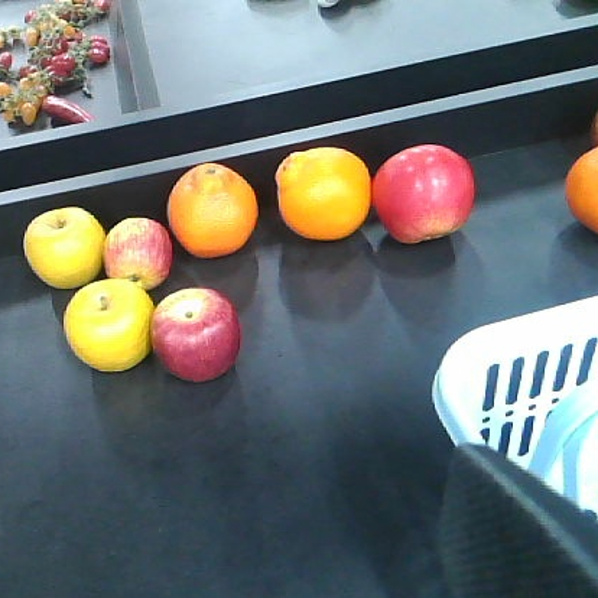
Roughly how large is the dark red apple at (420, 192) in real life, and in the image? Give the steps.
Physical size ≈ 9.0 cm
Opposite edges: (375, 205), (472, 179)
Size in pixels = √((472 - 375)² + (205 - 179)²) = 100 px
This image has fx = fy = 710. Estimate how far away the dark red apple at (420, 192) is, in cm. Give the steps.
Depth = focal length · physical size / size in pixels = 710 · 9.0 / 100 = 63.9 cm
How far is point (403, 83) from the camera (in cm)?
83.3
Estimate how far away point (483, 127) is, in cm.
77.1
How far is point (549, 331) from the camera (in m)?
0.433
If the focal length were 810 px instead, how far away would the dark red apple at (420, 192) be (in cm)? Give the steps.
Depth = focal length · physical size / size in pixels = 810 · 9.0 / 100 = 72.9 cm
